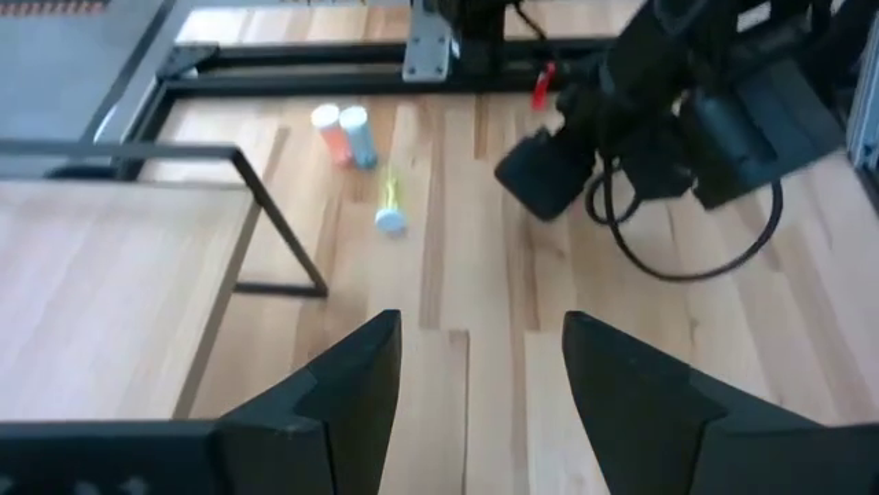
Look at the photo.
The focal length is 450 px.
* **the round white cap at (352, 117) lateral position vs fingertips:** 9.5 centimetres to the left
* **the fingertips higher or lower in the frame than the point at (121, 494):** higher
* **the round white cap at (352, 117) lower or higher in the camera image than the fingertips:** higher
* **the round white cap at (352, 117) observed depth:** 41.0 centimetres
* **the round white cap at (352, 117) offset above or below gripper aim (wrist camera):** 3.2 centimetres up
